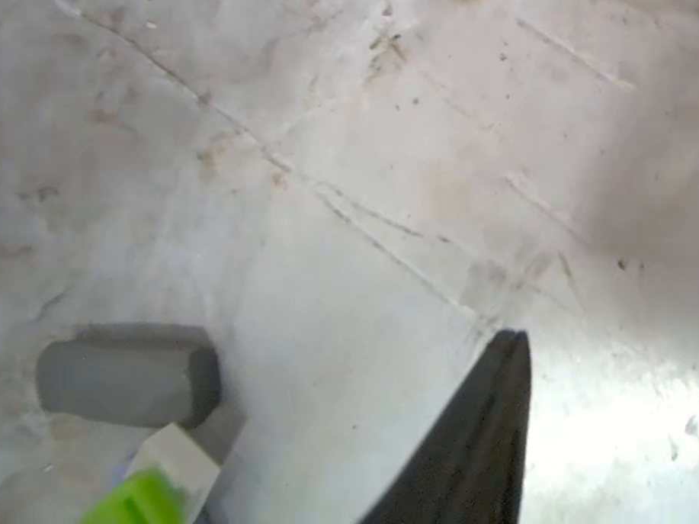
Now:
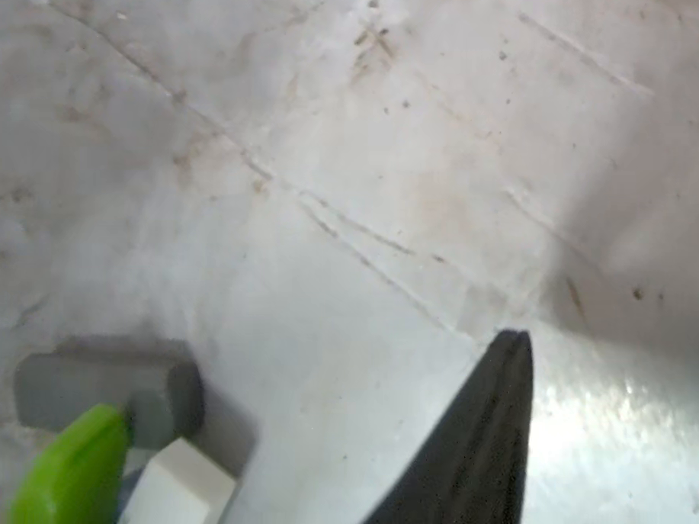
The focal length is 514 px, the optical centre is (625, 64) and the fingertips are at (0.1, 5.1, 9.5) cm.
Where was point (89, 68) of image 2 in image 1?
[118, 73]
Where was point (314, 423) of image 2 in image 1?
[326, 397]
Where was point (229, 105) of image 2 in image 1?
[251, 105]
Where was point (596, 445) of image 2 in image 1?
[585, 400]
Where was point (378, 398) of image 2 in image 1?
[387, 370]
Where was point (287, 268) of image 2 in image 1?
[303, 253]
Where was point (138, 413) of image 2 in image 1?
[160, 394]
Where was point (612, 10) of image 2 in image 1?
[599, 16]
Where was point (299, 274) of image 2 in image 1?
[314, 259]
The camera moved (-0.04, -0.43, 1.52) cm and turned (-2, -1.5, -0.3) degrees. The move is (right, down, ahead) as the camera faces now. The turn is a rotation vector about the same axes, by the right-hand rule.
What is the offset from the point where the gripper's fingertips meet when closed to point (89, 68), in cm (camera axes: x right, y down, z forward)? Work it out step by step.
Match in image 1: (118, 73)
Lens distortion: small
Corrected for the turn = (118, 73) rotated by (2, 1.5, 0.3) degrees = (144, 52)
Shift in x = 144 - 89 = 55 px
Pixels from centre = 144 - 625 = -481 px
Depth = (focal length × move right - pixels from centre × move ahead) / shift = (514 × (-0.04) - (-481) × 1.52) / 55 = (-20.56 - (-731.12)) / 55 = 710.56 / 55 = 12.9 cm
Right of the camera = (x - centre x) × depth / focal length = (89 - 625) × 12.9 / 514 = -13.5 cm
Down from the camera = (y - centre y) × depth / focal length = (68 - 64) × 12.9 / 514 = 0.1 cm
Offset = (right, down, depth) - fingertips = (-13.5, 0.1, 12.9) - (0.1, 5.1, 9.5) = (-13.6, -5.0, 3.4) cm
Between the fingers? no
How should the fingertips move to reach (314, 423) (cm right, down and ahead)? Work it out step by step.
Match in image 1: (326, 397)
Lens distortion: small
Corrected for the turn = (326, 397) rotated by (2, 1.5, 0.3) degrees = (348, 366)
Shift in y = 366 - 423 = -57 px
Pixels from centre = 366 - 64 = 302 px
Depth = (focal length × move down - pixels from centre × move ahead) / shift = (514 × (-0.43) - 302 × 1.52) / (-57) = (-221.02 - 459.04) / (-57) = -680.06 / (-57) = 11.9 cm
Right of the camera ≈ -7.2 cm
Down from the camera ≈ 7.8 cm
Offset = (right, down, depth) - fingertips = (-7.2, 7.8, 11.9) - (0.1, 5.1, 9.5) = (-7.3, 2.7, 2.4) cm
Between the fingers? no
